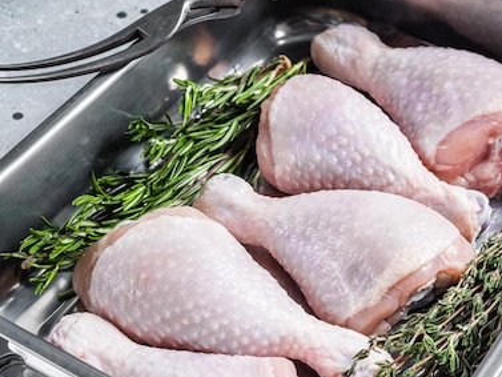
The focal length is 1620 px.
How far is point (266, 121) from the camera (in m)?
0.803
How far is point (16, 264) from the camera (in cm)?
77.7
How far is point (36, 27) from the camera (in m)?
0.958
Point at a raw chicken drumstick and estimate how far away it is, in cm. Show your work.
Pixel: (212, 300)
Opposite edges: (87, 249), (377, 369)
Apparent size = √((377 − 87)² + (369 − 249)²) = 314 px
Real size ≈ 14.0 cm
Distance from the camera = focal length × real size ÷ apparent size = 1620 × 14.0 ÷ 314 = 72.2 cm
